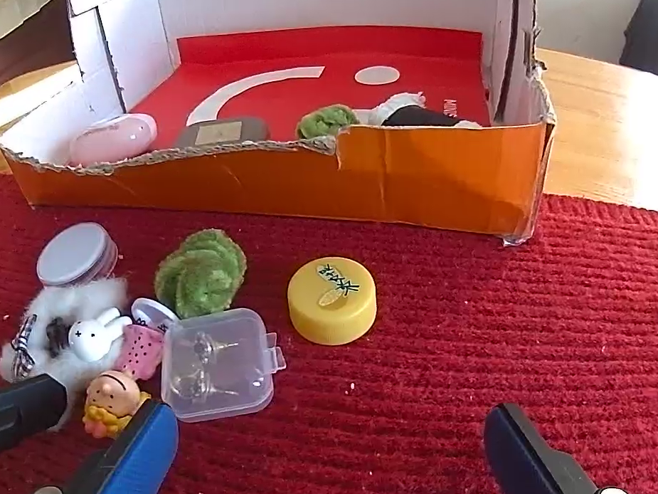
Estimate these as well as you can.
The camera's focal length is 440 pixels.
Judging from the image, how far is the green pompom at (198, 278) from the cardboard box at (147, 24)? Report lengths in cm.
About 29.3 cm.
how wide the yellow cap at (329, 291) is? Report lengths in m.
Close to 0.028 m.
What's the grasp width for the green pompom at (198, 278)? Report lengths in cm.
Something like 3.1 cm.
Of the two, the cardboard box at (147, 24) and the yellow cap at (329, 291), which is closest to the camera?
the yellow cap
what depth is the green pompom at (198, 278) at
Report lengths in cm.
13.4 cm or so.
